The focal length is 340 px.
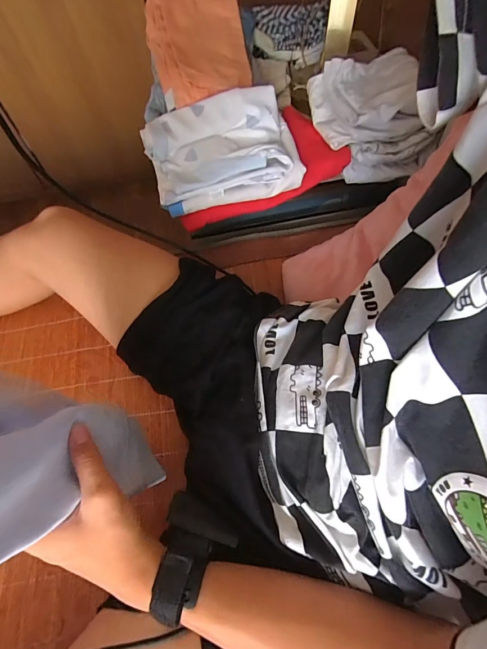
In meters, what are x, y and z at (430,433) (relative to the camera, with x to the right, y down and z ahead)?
(0.149, 0.087, 0.272)

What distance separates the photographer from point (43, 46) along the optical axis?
3.769 feet

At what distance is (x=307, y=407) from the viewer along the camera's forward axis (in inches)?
12.89

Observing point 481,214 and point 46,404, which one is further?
point 46,404

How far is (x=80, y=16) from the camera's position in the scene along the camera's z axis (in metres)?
1.077

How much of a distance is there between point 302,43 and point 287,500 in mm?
882

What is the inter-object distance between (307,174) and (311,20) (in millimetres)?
398

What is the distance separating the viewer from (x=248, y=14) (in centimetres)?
71.9

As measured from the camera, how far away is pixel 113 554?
10.43 inches

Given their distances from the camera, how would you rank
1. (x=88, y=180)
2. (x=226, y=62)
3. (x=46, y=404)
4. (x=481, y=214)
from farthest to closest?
(x=88, y=180) > (x=226, y=62) > (x=46, y=404) > (x=481, y=214)

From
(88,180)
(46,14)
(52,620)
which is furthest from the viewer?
(88,180)

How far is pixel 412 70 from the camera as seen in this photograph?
58.3 centimetres

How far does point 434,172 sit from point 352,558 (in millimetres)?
468

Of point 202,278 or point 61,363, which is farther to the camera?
point 61,363

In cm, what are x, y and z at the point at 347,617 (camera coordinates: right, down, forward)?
(8.0, 22.6, 26.3)

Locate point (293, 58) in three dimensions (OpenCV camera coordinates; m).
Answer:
(0.111, -0.591, 0.760)

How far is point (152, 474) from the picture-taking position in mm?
380

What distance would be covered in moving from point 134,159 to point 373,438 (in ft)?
5.633

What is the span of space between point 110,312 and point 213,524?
0.306 meters

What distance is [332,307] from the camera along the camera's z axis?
0.430 meters

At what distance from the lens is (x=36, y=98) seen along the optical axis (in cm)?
129.1

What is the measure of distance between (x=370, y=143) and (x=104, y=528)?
646 mm

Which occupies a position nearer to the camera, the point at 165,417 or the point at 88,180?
the point at 165,417
